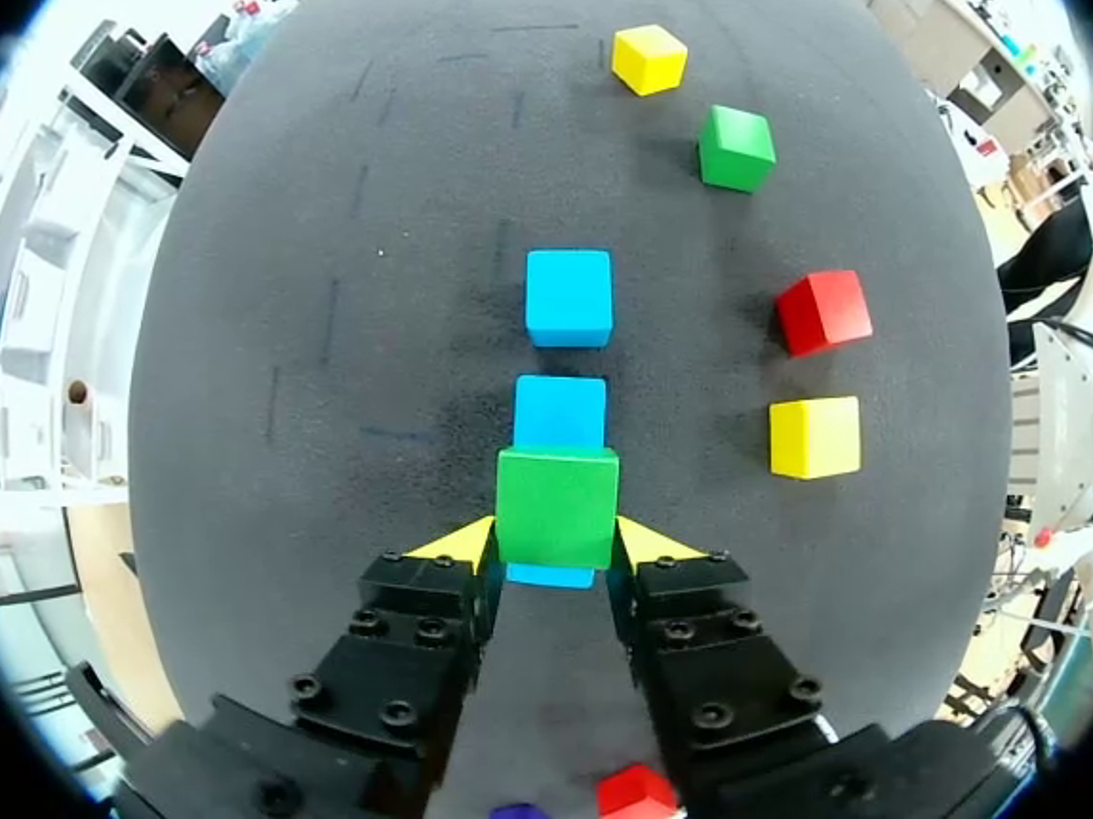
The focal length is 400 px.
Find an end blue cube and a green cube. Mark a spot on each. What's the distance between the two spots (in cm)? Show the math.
End blue cube: pixel (566, 280), depth ≈ 14.0 cm
Green cube: pixel (558, 494), depth ≈ 9.6 cm
Gap across the image ≈ 6.3 cm
Depth gap = 14.0 − 9.6 = 4.4 cm
Distance = √(gap across the image² + depth gap²) = √(6.3² + 4.4²) = 7.7 cm
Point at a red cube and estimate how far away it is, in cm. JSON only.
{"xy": [825, 315], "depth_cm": 13.4}
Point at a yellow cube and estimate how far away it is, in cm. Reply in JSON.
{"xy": [815, 433], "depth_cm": 12.9}
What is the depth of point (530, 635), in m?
0.151
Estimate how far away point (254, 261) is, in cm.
18.4
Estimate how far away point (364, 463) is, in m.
0.164
